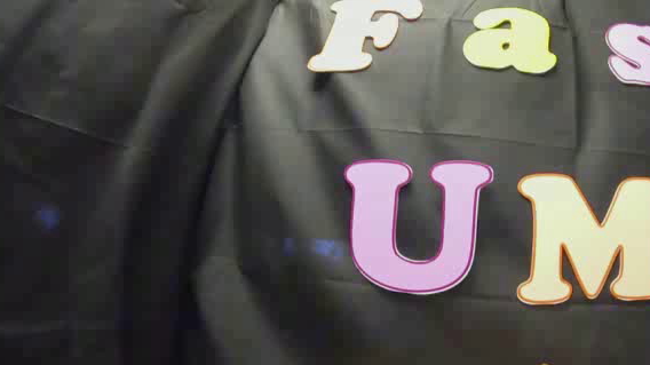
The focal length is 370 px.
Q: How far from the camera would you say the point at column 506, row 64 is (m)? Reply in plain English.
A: The point at column 506, row 64 sits 0.822 m from the camera.
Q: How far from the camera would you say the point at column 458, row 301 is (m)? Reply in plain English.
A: The point at column 458, row 301 sits 0.727 m from the camera.
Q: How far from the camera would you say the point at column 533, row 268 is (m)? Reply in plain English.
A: The point at column 533, row 268 sits 0.673 m from the camera.
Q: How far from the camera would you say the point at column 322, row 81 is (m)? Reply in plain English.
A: The point at column 322, row 81 sits 0.990 m from the camera.
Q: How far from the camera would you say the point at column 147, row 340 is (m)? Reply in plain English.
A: The point at column 147, row 340 sits 0.777 m from the camera.
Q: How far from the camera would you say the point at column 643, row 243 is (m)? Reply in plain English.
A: The point at column 643, row 243 sits 0.575 m from the camera.
